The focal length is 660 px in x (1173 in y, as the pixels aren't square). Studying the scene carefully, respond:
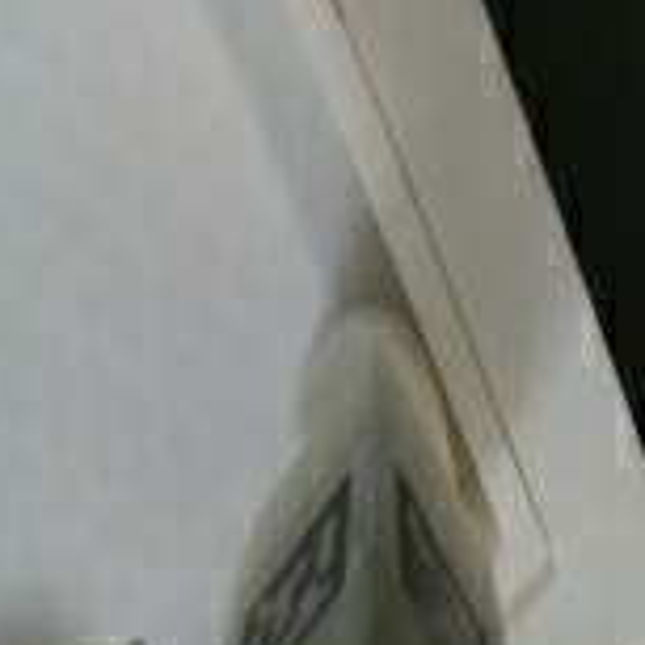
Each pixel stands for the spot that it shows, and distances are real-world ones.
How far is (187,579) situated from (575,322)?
3.69 inches

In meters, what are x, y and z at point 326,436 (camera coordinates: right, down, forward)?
(0.001, 0.010, 0.103)

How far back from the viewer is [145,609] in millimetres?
160

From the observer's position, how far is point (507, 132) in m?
0.117

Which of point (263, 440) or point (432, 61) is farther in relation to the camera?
point (263, 440)

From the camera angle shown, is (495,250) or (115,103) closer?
(495,250)

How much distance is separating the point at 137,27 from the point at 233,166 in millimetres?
25

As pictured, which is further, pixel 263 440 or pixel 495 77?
pixel 263 440

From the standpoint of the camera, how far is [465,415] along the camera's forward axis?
0.124m

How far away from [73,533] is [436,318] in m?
0.090

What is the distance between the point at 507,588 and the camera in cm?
12.8

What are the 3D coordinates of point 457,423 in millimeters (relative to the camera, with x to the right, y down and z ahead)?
(26, 11, 126)

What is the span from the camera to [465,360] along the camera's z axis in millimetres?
123

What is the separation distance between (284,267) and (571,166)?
65 millimetres

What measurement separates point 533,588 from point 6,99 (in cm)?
12.2

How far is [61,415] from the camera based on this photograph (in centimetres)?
15.5

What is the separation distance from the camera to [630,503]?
0.409 ft

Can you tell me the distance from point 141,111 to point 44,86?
20 millimetres

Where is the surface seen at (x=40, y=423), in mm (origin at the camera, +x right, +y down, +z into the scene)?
(-63, 13, 156)

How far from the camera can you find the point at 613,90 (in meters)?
0.141

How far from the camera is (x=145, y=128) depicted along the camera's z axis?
14.6 centimetres
